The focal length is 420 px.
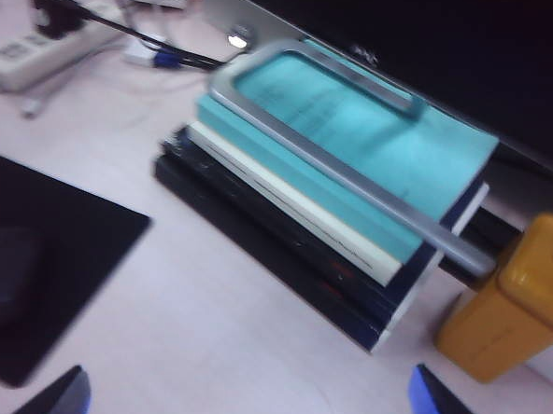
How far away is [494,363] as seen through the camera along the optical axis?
34.1 cm

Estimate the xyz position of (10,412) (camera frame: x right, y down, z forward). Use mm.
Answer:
(-192, 149, 313)

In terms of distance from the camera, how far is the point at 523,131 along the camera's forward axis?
0.288 m

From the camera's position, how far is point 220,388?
34.1cm

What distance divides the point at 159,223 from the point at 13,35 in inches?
15.51

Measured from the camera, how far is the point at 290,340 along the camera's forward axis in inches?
14.63

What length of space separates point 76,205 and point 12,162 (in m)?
0.094

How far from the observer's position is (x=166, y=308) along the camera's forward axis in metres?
0.378

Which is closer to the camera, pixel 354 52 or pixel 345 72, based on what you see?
pixel 354 52

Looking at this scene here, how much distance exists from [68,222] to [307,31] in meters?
0.288

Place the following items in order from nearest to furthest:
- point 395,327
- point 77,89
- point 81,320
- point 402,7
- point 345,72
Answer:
point 402,7, point 81,320, point 395,327, point 345,72, point 77,89

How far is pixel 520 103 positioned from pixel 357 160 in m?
0.140

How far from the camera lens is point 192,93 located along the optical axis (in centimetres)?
57.0

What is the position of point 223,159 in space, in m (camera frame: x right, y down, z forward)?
(-0.052, -0.047, 0.422)

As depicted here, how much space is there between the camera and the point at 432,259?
0.386 m

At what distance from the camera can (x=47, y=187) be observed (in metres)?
0.443

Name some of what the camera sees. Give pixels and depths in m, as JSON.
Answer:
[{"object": "mouse", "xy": [7, 279], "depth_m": 0.346}]

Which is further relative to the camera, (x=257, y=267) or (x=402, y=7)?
(x=257, y=267)
